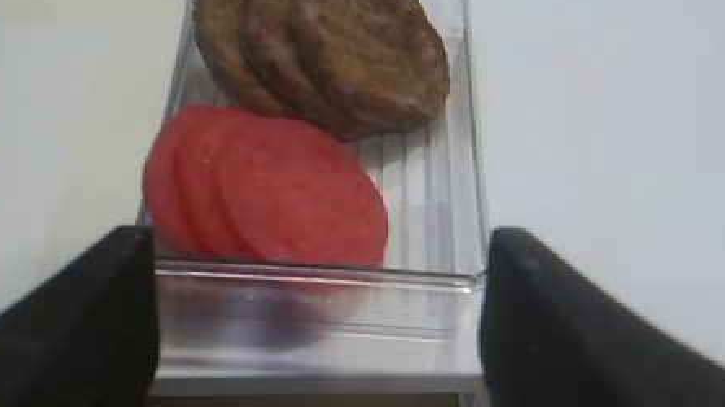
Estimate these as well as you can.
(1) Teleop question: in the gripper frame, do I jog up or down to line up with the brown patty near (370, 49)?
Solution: It's down in the gripper's frame.
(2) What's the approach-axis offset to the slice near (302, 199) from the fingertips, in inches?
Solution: Close to 7.4 in.
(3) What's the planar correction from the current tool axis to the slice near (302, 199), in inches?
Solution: It's 0.3 in to the left and 3.2 in down.
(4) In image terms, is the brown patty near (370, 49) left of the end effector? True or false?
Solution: False
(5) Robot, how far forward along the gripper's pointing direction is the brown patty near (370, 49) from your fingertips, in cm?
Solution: 25.4 cm or so.
